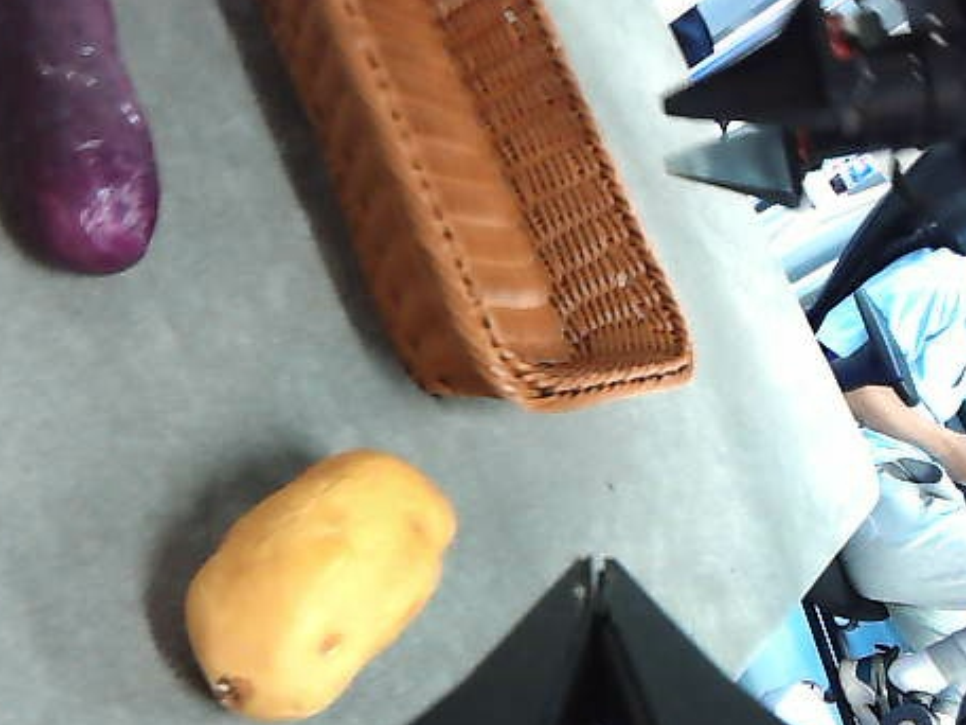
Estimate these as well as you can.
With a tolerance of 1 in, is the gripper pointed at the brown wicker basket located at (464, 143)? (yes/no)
No
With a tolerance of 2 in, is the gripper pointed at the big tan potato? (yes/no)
No
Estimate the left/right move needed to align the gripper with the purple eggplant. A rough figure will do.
Left 6 in
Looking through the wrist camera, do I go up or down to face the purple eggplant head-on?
Up
